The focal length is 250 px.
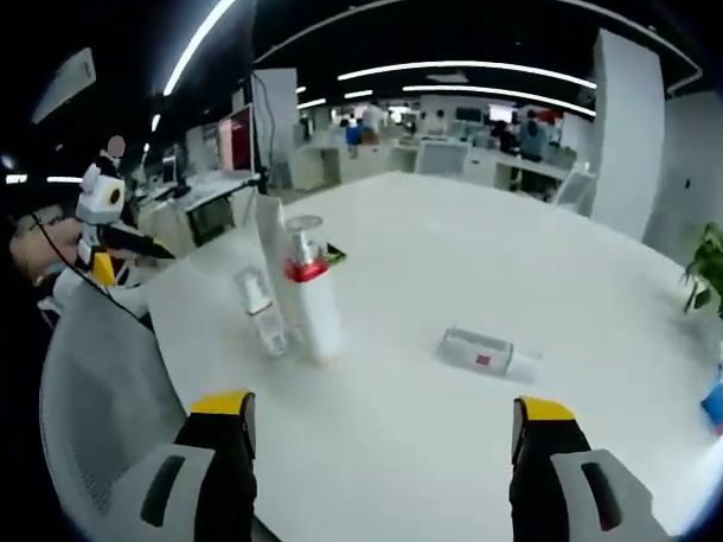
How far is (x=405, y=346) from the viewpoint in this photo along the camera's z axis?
29.5 centimetres

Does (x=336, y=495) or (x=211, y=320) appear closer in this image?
(x=336, y=495)

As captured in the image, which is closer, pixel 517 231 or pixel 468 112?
pixel 517 231

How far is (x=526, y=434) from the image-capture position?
0.060 m

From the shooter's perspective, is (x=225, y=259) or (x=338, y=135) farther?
(x=338, y=135)

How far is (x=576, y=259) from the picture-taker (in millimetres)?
434

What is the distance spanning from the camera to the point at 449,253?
478 millimetres

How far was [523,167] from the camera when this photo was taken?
6.038 feet

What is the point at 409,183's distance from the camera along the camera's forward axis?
3.233 ft

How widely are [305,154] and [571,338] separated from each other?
4.181 m

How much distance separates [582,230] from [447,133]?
502.0cm

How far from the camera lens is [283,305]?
284 millimetres

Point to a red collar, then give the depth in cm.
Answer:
(306, 271), 21.7 cm

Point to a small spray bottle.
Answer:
(264, 313)

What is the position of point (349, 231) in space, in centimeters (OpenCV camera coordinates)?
(-3.0, -9.3, 59.4)

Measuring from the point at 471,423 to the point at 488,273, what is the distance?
11.32 inches

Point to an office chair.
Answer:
[101, 390]

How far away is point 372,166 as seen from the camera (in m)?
2.778

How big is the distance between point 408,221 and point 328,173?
11.958 feet

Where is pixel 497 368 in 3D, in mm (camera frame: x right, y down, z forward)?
(152, 109, 237)

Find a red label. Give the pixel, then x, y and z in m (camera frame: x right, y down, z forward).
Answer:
[482, 358], at (0.134, 0.097, 0.242)
